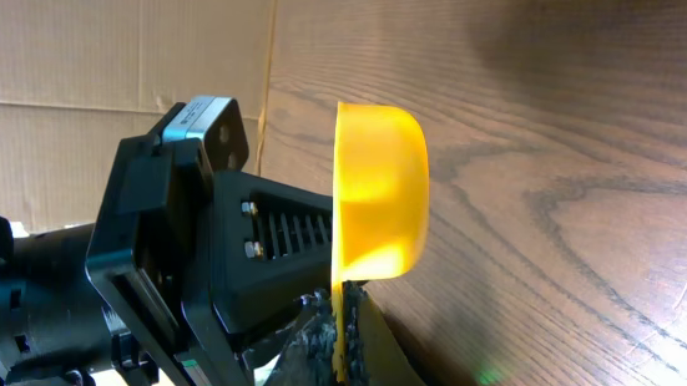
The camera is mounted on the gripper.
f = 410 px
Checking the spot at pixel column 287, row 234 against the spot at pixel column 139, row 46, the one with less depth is the spot at pixel column 287, row 234.
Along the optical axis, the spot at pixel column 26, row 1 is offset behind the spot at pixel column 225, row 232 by 41.0cm.
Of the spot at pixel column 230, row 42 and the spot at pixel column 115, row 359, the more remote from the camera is the spot at pixel column 230, row 42.
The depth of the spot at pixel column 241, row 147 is 20.5cm.
